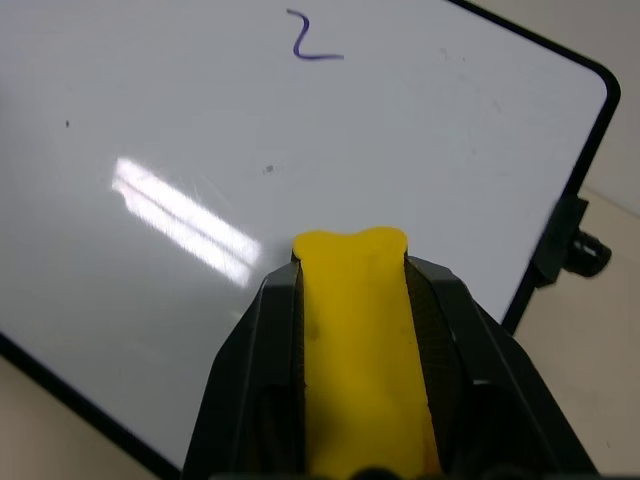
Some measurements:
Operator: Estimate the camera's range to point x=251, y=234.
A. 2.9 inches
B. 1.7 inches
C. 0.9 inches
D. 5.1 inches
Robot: D
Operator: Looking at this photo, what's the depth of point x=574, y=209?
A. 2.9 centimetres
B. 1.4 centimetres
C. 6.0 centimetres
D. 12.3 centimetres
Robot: D
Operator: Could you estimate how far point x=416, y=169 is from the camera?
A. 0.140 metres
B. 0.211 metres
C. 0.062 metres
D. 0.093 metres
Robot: A
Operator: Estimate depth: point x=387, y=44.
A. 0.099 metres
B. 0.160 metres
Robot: B
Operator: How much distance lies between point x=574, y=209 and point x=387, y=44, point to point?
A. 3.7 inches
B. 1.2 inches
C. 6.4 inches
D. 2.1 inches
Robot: A
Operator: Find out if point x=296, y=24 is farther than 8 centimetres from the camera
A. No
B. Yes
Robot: B
